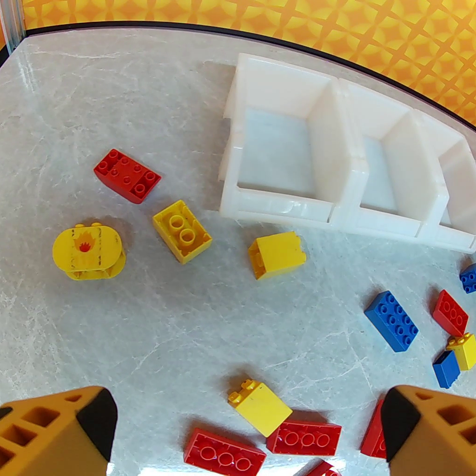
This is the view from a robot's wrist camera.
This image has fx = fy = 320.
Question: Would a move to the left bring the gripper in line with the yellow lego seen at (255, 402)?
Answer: No.

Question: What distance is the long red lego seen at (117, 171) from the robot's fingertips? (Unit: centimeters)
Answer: 24.5 centimeters.

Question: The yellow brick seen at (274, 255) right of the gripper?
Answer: Yes.

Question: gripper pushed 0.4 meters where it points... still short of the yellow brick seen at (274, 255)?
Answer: No.

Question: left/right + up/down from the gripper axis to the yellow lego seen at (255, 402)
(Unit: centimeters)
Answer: Right by 2.1 centimeters, down by 12.9 centimeters.

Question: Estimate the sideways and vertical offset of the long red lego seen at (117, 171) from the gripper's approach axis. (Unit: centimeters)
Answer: Left by 10.2 centimeters, up by 2.4 centimeters.

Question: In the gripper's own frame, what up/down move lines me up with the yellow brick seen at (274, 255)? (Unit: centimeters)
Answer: Down by 4.6 centimeters.

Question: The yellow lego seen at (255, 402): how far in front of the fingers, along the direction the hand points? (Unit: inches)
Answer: 3.4 inches.

